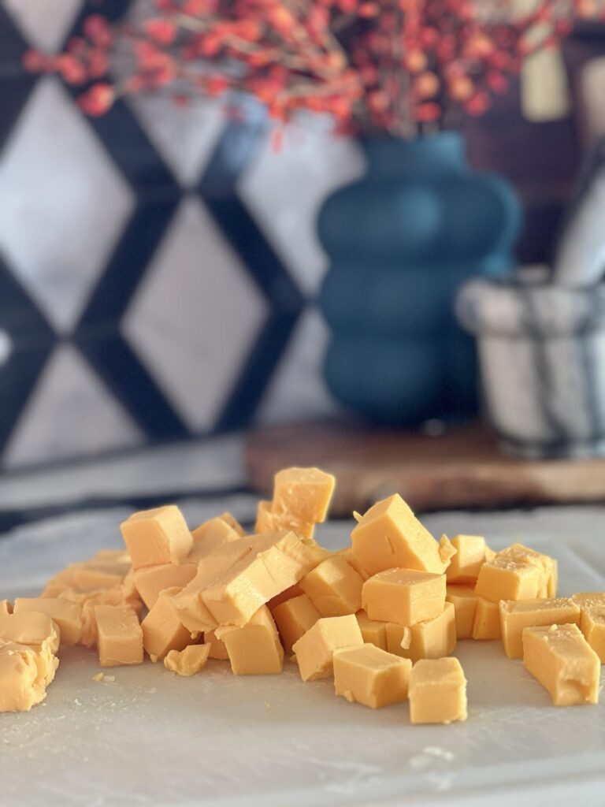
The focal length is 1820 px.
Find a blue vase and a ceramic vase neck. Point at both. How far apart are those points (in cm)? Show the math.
Blue vase: at (410, 277), depth: about 138.8 cm
Ceramic vase neck: at (415, 156), depth: about 139.0 cm
Gap in the image plane: about 9.3 cm
Depth gap = 139.0 - 138.8 = 0.2 cm
Distance = sqrt(gap in the image plane^2 + depth gap^2) = sqrt(9.3^2 + 0.2^2) = 9.3 cm
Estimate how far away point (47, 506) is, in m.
1.369
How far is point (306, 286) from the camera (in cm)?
156.0
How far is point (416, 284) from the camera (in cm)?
138.5
